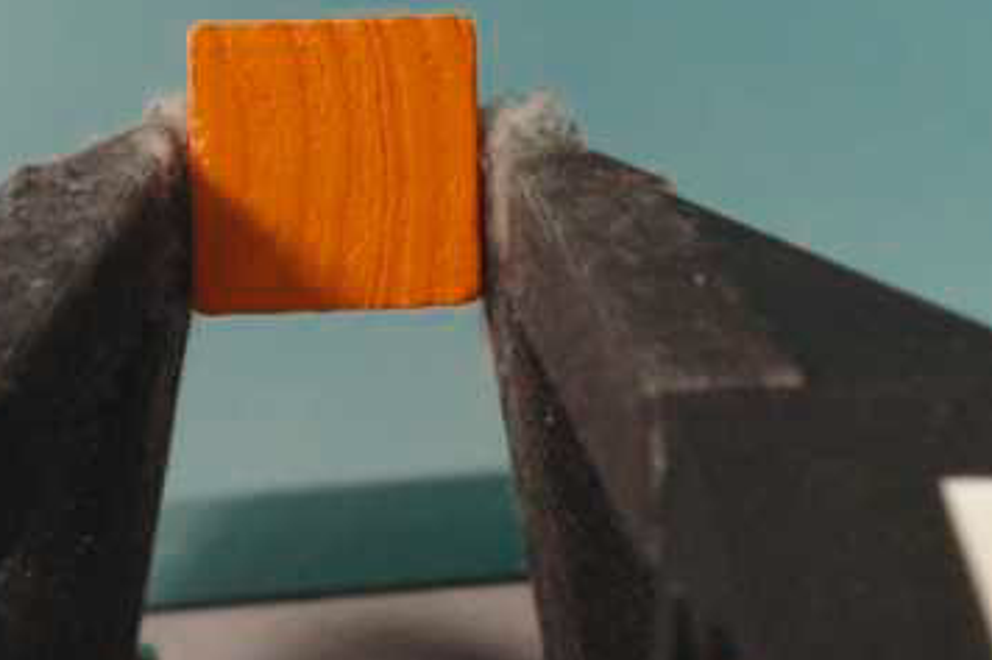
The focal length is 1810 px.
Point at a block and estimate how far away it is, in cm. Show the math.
Location: (332, 168)
Endpoints: (191, 170), (481, 159)
Size in pixels = √((481 − 191)² + (170 − 159)²) = 290 px
True size ≈ 2.4 cm
Distance from the camera = focal length × true size ÷ size in pixels = 1810 × 2.4 ÷ 290 = 15.0 cm
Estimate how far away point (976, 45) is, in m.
0.311
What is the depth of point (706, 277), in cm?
10.6
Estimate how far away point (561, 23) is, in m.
0.314
